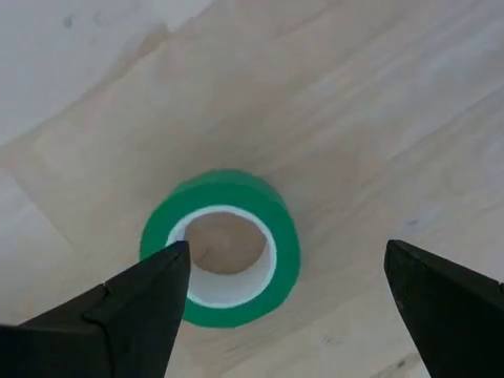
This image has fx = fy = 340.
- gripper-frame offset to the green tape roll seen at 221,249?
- Left 26 mm, down 24 mm, forward 43 mm
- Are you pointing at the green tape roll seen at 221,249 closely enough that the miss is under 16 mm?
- No
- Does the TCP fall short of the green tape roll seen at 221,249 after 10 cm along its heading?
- No
